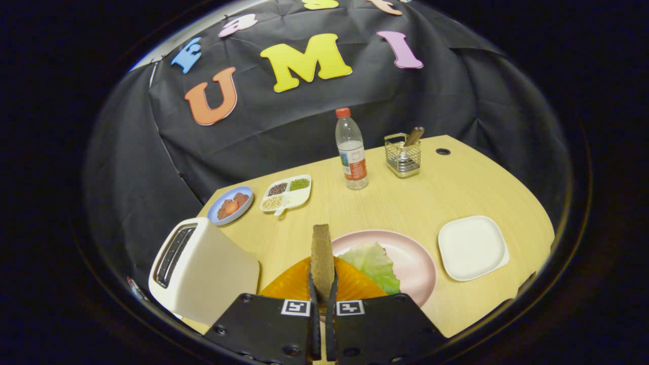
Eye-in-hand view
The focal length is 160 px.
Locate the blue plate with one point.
(230, 204)
